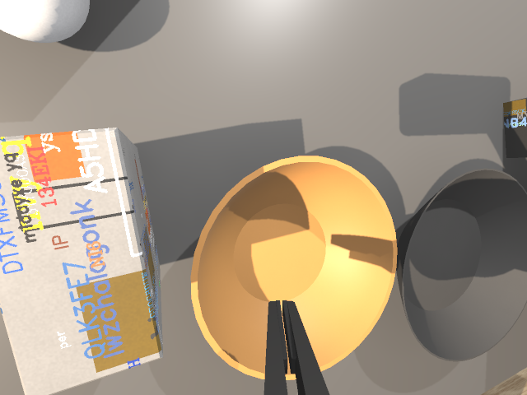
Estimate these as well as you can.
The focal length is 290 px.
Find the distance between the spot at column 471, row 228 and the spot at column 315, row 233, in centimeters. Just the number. 14.0
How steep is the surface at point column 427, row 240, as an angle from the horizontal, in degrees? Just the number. 0
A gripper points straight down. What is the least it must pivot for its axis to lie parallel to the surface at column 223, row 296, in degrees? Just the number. 43
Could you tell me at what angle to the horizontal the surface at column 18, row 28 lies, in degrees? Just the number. 75
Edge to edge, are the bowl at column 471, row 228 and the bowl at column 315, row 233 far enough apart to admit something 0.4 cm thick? Yep.
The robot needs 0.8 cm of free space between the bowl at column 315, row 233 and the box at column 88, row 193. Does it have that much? Yep.
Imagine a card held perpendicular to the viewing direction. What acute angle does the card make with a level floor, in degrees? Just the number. 21
